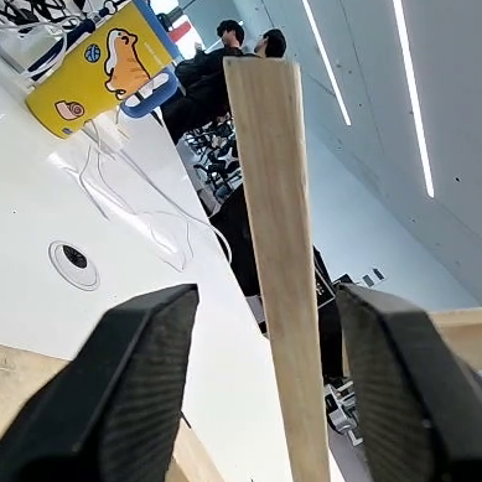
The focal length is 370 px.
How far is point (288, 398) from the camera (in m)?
0.115
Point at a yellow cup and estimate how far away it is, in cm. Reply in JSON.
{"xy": [129, 50], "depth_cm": 49.6}
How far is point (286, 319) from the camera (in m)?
0.106
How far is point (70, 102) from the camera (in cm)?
51.2
